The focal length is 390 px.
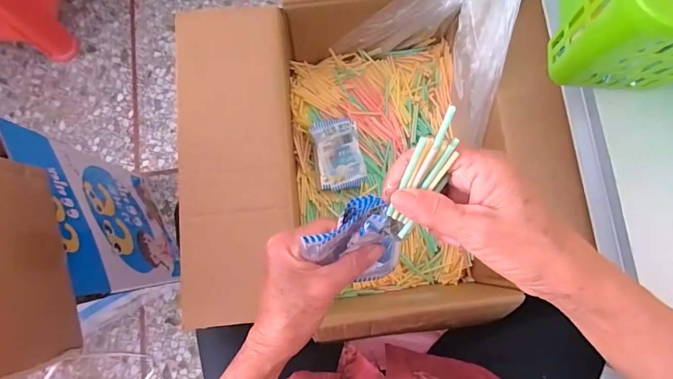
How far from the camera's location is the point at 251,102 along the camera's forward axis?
0.453 m

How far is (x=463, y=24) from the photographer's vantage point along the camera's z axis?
1.601 ft

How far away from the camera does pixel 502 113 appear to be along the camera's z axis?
472 mm

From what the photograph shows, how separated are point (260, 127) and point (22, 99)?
1.036 m

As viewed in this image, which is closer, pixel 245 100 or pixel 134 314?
pixel 245 100

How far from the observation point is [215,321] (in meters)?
0.433

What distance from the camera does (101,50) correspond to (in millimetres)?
1126

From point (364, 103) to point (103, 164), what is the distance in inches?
23.87

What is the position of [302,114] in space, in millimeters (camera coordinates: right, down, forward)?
(-54, -119, 611)

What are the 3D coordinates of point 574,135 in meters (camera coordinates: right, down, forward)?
(0.268, -0.061, 0.433)

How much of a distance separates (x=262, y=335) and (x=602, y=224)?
37.1 cm

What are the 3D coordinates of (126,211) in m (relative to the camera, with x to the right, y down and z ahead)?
(-0.449, 0.048, 0.823)

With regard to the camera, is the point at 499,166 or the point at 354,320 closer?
the point at 499,166

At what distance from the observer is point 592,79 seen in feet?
1.234

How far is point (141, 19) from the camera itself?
114.2 cm

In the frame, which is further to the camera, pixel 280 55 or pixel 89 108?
pixel 89 108

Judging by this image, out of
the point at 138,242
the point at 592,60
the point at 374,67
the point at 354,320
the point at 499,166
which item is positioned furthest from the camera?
the point at 138,242

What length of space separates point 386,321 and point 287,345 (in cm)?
17.1

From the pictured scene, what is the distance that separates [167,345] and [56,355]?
571mm

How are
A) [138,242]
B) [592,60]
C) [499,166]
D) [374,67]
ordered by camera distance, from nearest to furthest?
1. [499,166]
2. [592,60]
3. [374,67]
4. [138,242]

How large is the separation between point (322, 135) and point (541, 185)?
12.11 inches

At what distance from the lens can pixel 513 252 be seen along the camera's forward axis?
8.48 inches

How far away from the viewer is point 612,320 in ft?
0.710
